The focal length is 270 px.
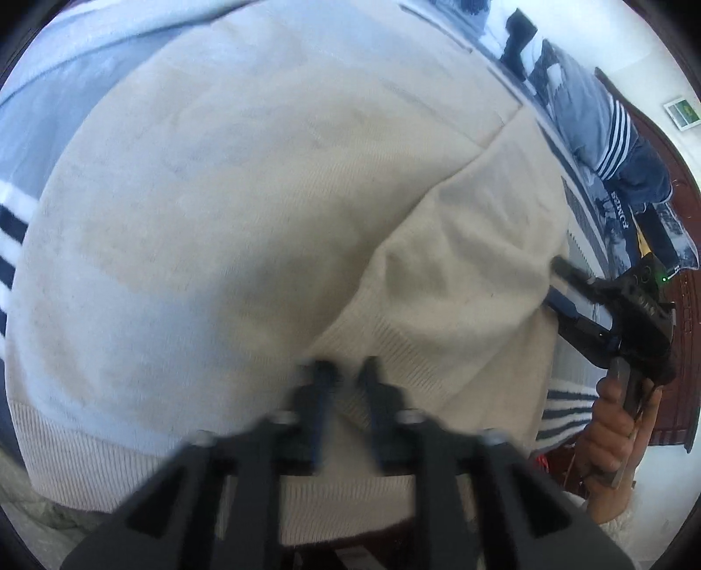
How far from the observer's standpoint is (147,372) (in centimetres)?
11.1

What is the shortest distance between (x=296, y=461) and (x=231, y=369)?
0.08 m

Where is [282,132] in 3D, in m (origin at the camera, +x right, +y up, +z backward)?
(-0.045, 0.110, -0.156)

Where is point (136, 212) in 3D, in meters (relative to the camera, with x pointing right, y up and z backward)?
(-0.128, 0.049, -0.119)

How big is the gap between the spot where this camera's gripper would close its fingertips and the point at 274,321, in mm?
44

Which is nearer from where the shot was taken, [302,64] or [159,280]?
[159,280]

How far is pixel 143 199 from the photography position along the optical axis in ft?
0.40

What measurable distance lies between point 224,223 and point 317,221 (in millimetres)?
54

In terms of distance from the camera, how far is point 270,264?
0.459 feet

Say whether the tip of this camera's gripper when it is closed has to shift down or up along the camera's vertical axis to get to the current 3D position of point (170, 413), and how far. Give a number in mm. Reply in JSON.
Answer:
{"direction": "down", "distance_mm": 30}

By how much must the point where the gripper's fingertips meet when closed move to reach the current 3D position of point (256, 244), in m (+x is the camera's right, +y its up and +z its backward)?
(-0.049, 0.061, -0.007)

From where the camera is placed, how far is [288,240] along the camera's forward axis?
144 millimetres

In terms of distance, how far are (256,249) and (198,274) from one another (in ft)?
0.12

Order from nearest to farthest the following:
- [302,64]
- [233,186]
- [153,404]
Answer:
[153,404]
[233,186]
[302,64]

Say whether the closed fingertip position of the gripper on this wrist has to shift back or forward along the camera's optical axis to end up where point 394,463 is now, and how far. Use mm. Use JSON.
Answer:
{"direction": "back", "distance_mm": 63}

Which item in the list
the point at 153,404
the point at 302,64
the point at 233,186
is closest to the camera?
the point at 153,404

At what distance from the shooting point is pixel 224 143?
14.0 centimetres

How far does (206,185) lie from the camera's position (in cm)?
13.4

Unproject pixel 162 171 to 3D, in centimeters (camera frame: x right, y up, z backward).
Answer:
(-11.7, 7.7, -12.7)

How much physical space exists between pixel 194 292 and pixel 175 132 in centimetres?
11.7

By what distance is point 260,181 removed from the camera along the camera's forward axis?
0.14 meters

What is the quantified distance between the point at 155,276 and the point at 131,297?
2.0 cm

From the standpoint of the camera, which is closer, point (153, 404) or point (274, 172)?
point (153, 404)

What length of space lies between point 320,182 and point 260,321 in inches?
3.57

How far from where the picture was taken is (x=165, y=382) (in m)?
0.11

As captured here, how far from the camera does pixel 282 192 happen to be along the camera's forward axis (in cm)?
14.6

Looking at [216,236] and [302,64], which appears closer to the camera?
[216,236]
